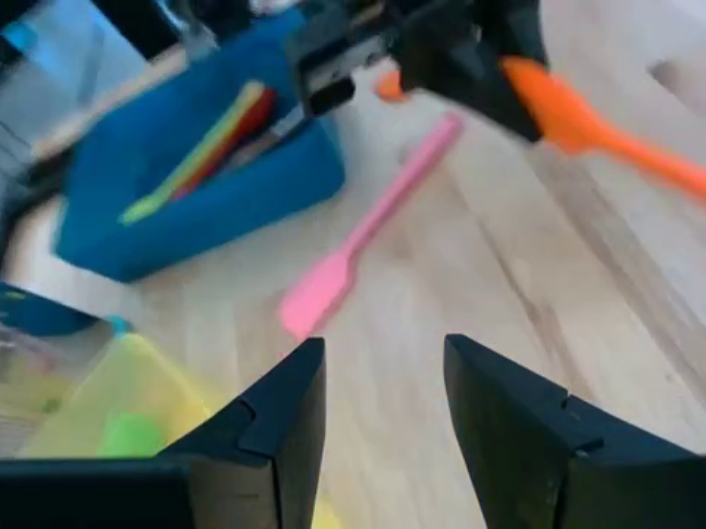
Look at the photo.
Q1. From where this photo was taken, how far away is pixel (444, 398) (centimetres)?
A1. Roughly 26.2cm.

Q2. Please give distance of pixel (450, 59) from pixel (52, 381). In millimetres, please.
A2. ~339mm

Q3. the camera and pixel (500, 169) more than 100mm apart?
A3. Yes.

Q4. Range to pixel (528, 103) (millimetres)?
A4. The camera is 213mm from pixel (528, 103).

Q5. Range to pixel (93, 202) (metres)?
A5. That's 0.440m.

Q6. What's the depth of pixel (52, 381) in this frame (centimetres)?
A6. Somewhere near 33.5cm.

